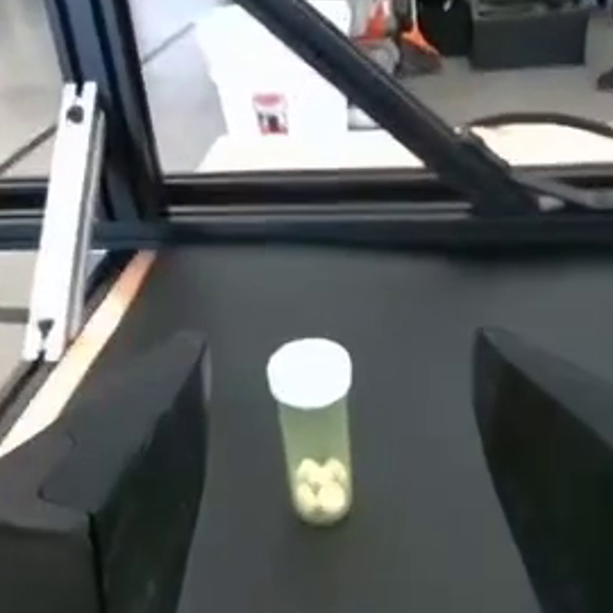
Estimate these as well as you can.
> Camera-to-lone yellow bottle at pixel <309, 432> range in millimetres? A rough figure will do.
238
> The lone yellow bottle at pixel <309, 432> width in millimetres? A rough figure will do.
22
